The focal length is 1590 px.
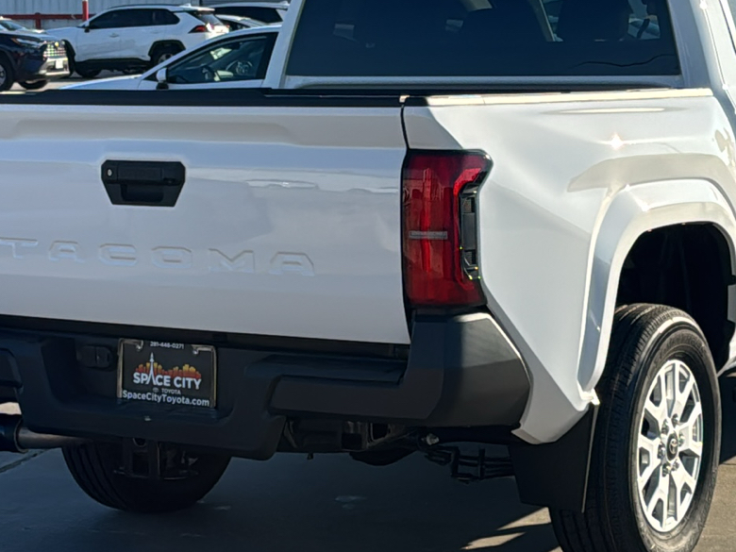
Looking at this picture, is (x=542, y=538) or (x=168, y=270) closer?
(x=168, y=270)

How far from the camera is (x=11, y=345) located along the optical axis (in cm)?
450

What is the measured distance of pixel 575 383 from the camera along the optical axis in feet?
14.0

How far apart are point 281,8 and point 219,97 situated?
31615mm

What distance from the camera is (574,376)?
14.0 feet

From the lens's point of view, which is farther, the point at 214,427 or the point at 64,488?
the point at 64,488

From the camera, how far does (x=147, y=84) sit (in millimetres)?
14944

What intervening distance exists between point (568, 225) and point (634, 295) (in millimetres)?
1020

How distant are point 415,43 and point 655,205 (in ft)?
5.08

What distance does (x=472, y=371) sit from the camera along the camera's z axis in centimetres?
393

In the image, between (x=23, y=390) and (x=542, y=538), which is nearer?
(x=23, y=390)

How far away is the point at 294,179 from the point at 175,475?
1.48 m

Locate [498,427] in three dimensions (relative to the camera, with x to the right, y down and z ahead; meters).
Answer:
(0.35, 0.41, 4.26)

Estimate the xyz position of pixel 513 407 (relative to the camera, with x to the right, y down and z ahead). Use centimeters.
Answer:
(38, 34, 410)

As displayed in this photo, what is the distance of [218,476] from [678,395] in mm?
1801

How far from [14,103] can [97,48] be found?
3111 centimetres

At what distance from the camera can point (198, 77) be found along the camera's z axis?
1551 centimetres

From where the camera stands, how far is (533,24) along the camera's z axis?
5.66 m

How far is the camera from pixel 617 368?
4.49 metres

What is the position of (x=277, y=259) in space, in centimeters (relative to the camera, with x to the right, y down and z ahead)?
(-23, -4, 409)

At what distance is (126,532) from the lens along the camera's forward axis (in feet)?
18.0
